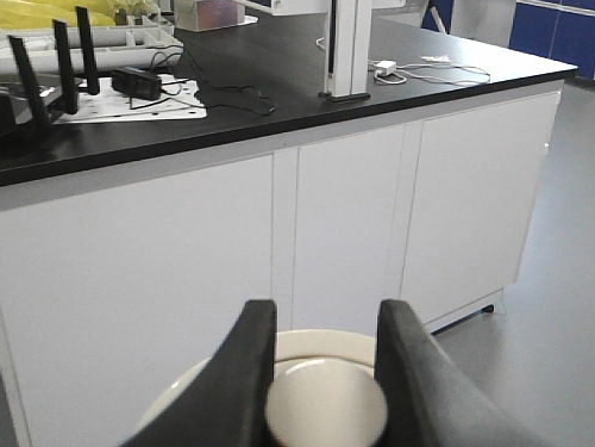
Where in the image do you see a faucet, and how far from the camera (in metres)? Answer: I can't tell, because I don't see any faucet.
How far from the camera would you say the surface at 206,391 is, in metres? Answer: Estimated at 0.09 meters.
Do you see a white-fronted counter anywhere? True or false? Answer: true
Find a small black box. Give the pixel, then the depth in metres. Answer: 136,82, 1.14 meters
